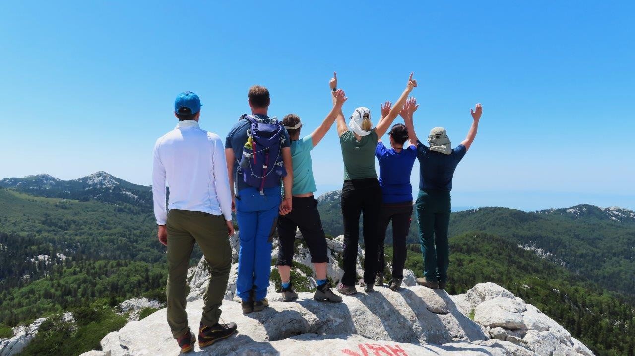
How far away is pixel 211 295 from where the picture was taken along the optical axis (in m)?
6.41

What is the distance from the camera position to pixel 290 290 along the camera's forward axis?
8797 millimetres

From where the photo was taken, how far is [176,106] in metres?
6.08

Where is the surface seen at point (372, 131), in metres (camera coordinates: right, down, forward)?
(1.46, -1.24, 8.11)

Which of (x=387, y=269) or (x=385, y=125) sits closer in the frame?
(x=385, y=125)

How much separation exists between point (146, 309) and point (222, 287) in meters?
56.4

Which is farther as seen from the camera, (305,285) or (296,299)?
(305,285)

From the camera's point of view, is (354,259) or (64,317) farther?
(64,317)

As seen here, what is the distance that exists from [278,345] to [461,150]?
772 centimetres

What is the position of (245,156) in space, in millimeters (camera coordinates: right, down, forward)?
(-1561, -459, 6629)

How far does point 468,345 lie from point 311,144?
7.10m

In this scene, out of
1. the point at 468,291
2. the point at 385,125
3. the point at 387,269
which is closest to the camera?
the point at 385,125

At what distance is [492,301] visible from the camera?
46.3ft

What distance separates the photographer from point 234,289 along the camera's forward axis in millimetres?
31875

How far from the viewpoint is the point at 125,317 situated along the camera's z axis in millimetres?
50562

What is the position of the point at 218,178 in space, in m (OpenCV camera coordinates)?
(-2.00, 0.01, 6.13)

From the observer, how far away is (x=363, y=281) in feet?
33.7

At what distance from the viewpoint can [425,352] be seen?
6891 mm

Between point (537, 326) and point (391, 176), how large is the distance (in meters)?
9.43

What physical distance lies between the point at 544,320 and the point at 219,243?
1530 centimetres

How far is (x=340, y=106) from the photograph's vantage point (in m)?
7.77

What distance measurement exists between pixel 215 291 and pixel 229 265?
595mm

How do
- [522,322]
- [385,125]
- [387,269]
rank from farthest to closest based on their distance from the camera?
1. [387,269]
2. [522,322]
3. [385,125]
